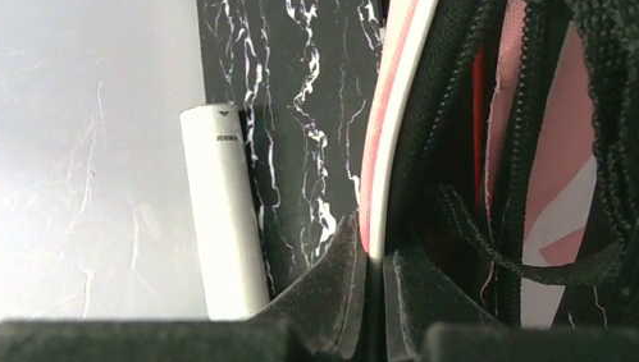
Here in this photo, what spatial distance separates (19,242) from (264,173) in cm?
28.9

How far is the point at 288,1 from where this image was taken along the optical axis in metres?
0.57

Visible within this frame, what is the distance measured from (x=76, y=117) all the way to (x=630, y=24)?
718 mm

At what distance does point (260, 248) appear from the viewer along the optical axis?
0.63 metres

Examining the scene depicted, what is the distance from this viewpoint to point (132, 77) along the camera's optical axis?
2.463ft

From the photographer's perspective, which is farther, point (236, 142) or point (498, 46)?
point (236, 142)

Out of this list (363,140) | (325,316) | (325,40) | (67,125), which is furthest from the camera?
(67,125)

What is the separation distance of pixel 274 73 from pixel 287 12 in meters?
0.07

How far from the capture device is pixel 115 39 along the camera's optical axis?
0.74m

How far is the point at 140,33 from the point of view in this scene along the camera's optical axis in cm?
76.1

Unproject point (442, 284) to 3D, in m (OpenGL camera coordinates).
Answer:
(0.021, -0.018, -0.094)

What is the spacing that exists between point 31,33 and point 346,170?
0.44 meters

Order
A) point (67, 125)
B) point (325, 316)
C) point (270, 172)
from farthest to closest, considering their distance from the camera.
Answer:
point (67, 125)
point (270, 172)
point (325, 316)

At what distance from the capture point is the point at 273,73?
0.60 m

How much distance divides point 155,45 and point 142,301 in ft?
1.11

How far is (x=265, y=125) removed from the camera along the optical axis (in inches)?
24.40

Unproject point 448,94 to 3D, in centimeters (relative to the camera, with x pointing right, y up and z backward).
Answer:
(2.4, 1.6, -9.9)

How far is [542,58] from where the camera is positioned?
0.327ft

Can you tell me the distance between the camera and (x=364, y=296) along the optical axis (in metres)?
0.09

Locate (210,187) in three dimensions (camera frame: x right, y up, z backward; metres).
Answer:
(-0.116, -0.006, -0.620)

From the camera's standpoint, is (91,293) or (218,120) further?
(91,293)

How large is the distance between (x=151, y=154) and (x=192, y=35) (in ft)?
0.56

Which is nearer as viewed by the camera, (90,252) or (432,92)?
(432,92)
